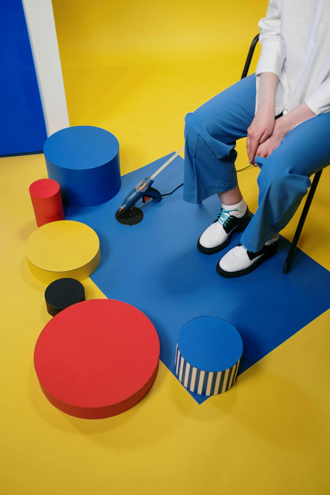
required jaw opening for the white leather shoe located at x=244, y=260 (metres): 0.12
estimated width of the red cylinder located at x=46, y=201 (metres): 0.12
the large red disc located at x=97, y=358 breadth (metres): 0.42
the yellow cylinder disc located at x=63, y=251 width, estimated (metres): 0.28
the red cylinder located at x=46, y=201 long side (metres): 0.17
